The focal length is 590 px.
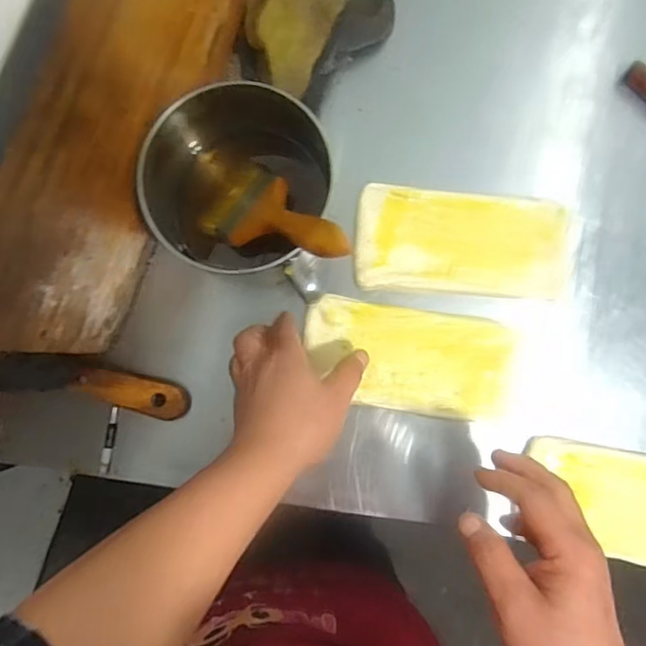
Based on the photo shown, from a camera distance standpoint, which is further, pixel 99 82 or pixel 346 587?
pixel 346 587

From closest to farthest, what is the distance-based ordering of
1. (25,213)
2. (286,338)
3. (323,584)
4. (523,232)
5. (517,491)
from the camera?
1. (25,213)
2. (517,491)
3. (286,338)
4. (523,232)
5. (323,584)

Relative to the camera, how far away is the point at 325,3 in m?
0.49

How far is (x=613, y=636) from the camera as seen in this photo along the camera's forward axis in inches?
13.07

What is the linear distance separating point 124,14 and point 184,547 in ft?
1.02

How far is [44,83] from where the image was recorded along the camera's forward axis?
0.31 meters

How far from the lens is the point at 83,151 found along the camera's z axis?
0.36m

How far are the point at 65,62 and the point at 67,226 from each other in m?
0.10

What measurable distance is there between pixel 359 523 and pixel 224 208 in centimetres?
101.1

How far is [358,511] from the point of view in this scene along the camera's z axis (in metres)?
0.52

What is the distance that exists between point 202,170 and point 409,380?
0.25 metres

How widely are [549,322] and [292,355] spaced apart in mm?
240

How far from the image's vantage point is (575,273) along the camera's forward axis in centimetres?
51.8

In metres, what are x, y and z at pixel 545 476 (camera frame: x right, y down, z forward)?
(0.148, 0.102, 0.393)

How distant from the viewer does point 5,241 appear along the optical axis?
1.056 feet

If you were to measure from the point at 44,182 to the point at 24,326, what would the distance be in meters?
0.09

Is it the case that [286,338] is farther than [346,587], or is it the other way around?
[346,587]

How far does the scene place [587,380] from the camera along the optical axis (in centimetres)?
51.9

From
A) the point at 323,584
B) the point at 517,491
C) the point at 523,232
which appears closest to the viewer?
the point at 517,491

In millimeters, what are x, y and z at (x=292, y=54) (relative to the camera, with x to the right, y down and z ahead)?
(-25, -220, 485)

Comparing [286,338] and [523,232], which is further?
[523,232]

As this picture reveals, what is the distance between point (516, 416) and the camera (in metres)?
0.53

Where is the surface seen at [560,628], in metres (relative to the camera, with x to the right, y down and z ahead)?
(0.131, 0.169, 0.327)
